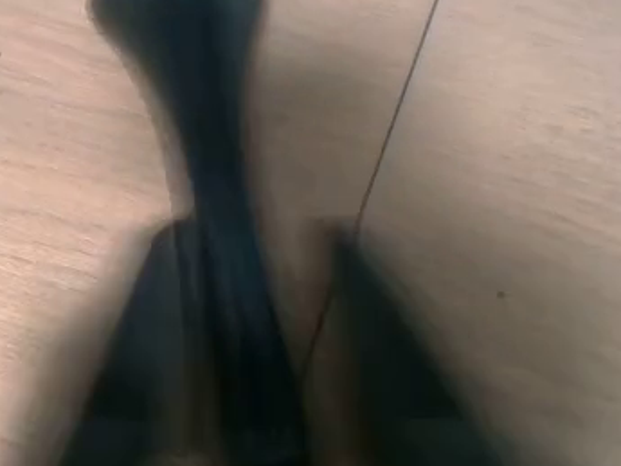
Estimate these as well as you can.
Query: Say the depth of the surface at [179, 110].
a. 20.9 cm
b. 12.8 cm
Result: b. 12.8 cm
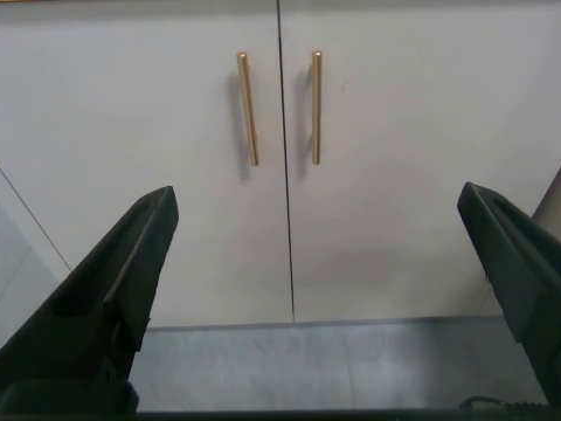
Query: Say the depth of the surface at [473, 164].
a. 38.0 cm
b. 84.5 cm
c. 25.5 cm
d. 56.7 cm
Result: d. 56.7 cm
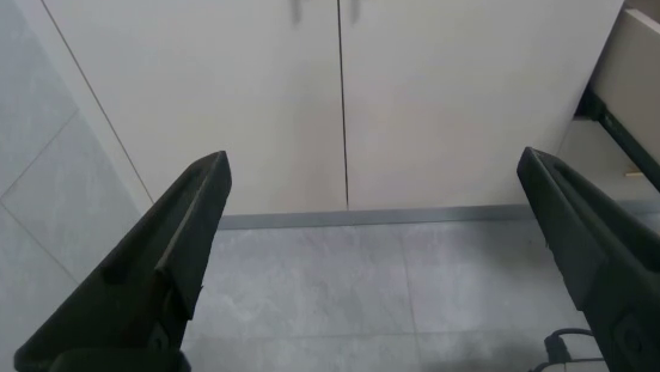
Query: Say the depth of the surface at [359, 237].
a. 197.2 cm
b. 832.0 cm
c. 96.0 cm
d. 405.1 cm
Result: c. 96.0 cm
